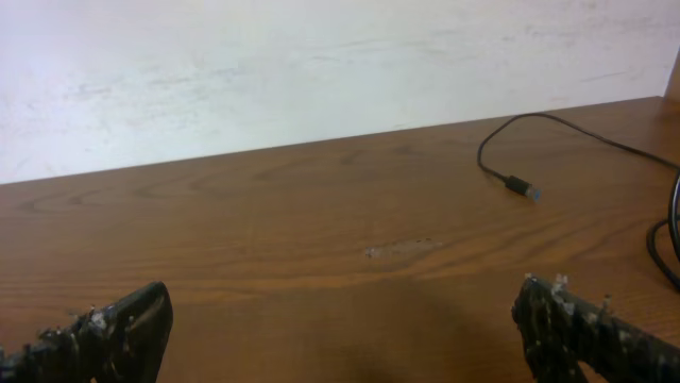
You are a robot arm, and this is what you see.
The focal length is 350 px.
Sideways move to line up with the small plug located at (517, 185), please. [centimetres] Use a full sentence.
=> The arm's lateral step to align the jaws with the small plug located at (517, 185) is 21.5 cm right.
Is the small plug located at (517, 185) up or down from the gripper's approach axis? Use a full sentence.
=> In the gripper frame, pointing straight at the small plug located at (517, 185) requires the gripper to move down.
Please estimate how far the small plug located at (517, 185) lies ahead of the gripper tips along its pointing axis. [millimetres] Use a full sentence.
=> The approach-axis offset between the TCP and the small plug located at (517, 185) is 307 mm.
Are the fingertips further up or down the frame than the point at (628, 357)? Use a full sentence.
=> The fingertips are further up in the frame.
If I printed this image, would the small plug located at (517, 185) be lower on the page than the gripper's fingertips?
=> No.
